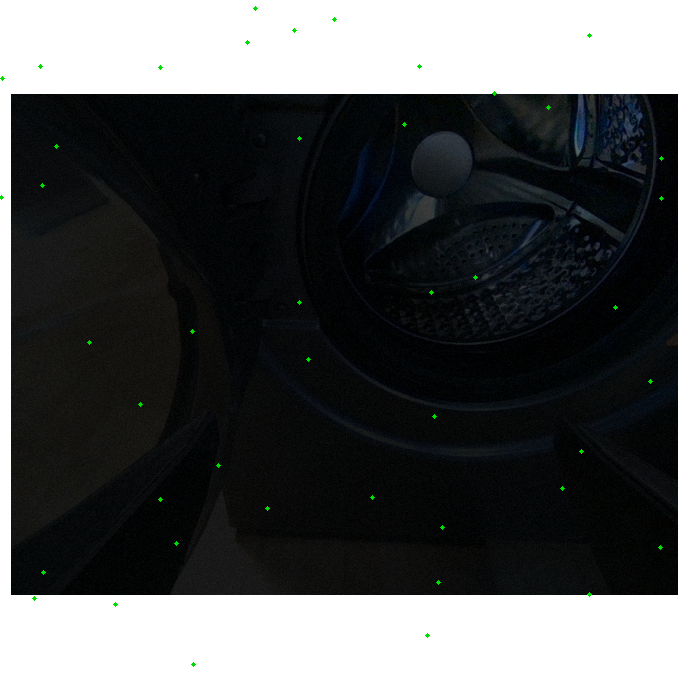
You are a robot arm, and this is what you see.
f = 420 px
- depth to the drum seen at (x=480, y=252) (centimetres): 64.5
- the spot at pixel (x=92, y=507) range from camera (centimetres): 6.8
